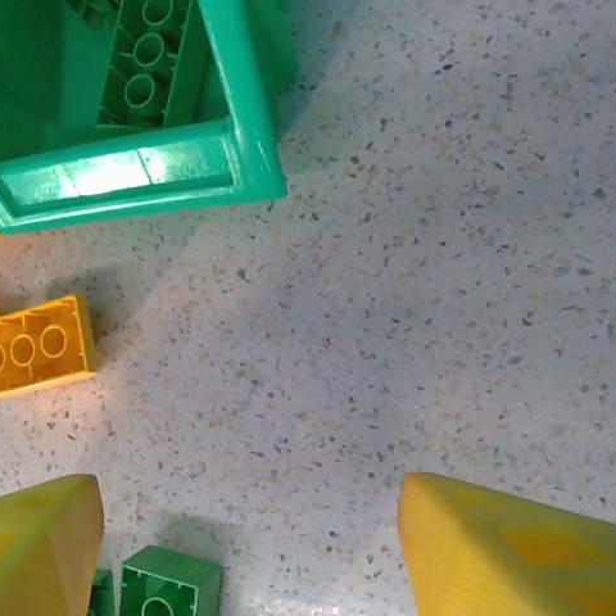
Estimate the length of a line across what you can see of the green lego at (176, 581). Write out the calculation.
Real size ≈ 3.5 cm
Edge pixels: (122, 581), (220, 581)
Size in pixels = 220 - 122 = 98 px
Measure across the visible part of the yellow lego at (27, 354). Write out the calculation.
Real size ≈ 3.3 cm
Edge pixels: (19, 312), (35, 388)
Size in pixels = sqrt((35 - 19)^2 + (388 - 312)^2) = 78 px
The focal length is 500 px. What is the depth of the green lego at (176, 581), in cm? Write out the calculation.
Depth = focal length * real size / size in pixels = 500 * 3.5 / 98 = 17.9 cm
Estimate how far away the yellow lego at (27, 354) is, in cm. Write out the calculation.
Depth = focal length * real size / size in pixels = 500 * 3.3 / 78 = 21.2 cm
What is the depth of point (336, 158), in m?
0.185
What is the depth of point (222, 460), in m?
0.193
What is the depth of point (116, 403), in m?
0.212
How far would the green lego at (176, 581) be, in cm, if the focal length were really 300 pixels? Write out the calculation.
Depth = focal length * real size / size in pixels = 300 * 3.5 / 98 = 10.7 cm
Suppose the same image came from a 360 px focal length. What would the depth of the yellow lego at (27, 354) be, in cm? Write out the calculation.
Depth = focal length * real size / size in pixels = 360 * 3.3 / 78 = 15.2 cm
